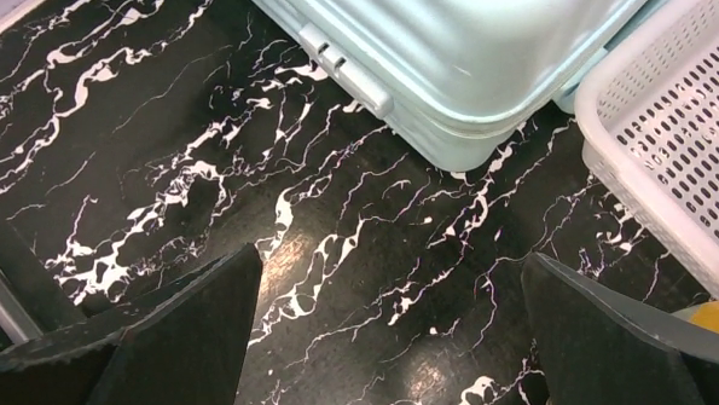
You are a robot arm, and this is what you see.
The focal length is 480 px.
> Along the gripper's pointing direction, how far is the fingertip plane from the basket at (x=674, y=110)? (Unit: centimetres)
25.1 centimetres
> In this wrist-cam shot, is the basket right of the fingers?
yes
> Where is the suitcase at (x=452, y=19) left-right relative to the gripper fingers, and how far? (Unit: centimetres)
right: 2.7 centimetres
